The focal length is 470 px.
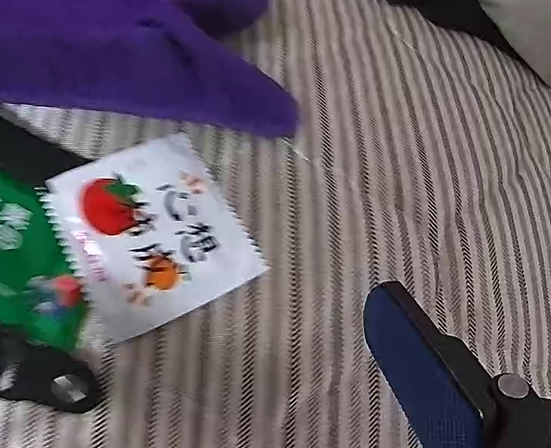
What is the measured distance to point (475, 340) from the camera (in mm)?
186

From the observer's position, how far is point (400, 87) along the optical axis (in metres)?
0.229

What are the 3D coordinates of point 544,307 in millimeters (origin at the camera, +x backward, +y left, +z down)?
(-201, -134, 45)

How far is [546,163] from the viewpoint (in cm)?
23.8

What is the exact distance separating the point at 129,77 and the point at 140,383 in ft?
0.377

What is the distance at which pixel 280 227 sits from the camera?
18.4 cm

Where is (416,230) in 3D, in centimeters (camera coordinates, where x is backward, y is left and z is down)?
(-19.9, -6.2, 0.4)

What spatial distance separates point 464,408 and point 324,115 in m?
0.158

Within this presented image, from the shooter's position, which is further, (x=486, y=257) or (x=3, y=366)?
(x=486, y=257)

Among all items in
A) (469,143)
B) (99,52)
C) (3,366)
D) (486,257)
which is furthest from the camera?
(469,143)

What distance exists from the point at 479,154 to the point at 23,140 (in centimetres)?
21.5

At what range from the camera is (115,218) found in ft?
0.526

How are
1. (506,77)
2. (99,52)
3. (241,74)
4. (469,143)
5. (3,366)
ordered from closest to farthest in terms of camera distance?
(3,366)
(99,52)
(241,74)
(469,143)
(506,77)

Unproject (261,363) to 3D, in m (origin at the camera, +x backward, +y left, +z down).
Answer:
(-0.163, 0.003, 0.050)

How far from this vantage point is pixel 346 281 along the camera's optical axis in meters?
0.182

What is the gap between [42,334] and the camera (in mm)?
141

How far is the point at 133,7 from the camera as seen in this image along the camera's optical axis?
0.198 meters

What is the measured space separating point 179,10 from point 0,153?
0.088 meters

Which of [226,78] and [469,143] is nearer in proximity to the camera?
[226,78]

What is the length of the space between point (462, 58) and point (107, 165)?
0.692 feet

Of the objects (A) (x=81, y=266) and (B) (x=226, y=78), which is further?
(B) (x=226, y=78)

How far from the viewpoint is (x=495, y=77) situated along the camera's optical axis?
25.3cm

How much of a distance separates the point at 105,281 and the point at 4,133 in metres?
0.070
